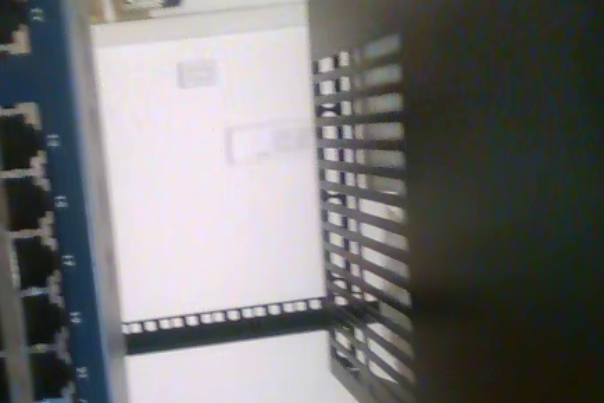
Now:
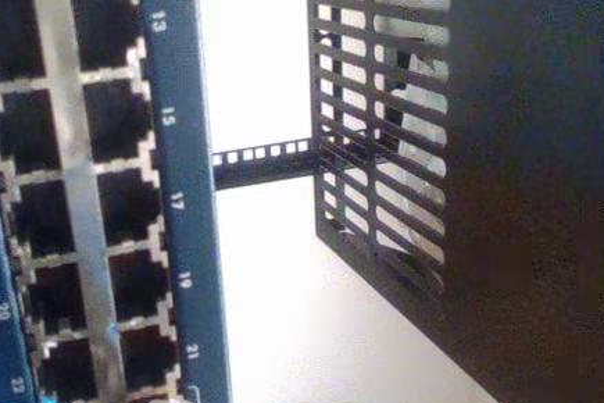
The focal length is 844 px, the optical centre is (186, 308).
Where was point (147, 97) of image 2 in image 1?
[46, 189]
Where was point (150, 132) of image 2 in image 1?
[48, 212]
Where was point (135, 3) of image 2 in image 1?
[37, 129]
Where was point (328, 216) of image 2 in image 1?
[339, 354]
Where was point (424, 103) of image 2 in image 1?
[393, 244]
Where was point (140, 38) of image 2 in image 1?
[41, 150]
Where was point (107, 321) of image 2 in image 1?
[18, 346]
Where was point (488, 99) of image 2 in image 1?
[431, 236]
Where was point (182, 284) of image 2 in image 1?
[73, 322]
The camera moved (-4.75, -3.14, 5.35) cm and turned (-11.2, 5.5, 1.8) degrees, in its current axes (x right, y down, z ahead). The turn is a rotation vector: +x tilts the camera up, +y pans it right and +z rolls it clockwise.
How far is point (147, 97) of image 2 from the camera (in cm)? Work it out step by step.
Same point in image 1: (46, 189)
Lens distortion: small
Corrected for the turn = (46, 189) rotated by (11.2, -5.5, -1.8) degrees = (-55, 15)
Parallax in x = -55 - 147 = -202 px
Pixels from centre = -55 - 186 = -241 px
Depth = (focal length × move right - pixels from centre × move ahead) / parallax = (844 × (-4.75) - (-241) × 5.35) / (-202) = (-4009 - (-1289.35)) / (-202) = -2719.65 / (-202) = 13.5 cm
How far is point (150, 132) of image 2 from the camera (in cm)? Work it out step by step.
Same point in image 1: (48, 212)
Lens distortion: small
Corrected for the turn = (48, 212) rotated by (11.2, -5.5, -1.8) degrees = (-51, 41)
Parallax in x = -51 - 150 = -201 px
Pixels from centre = -51 - 186 = -237 px
Depth = (focal length × move right - pixels from centre × move ahead) / parallax = (844 × (-4.75) - (-237) × 5.35) / (-201) = (-4009 - (-1267.95)) / (-201) = -2741.05 / (-201) = 13.6 cm
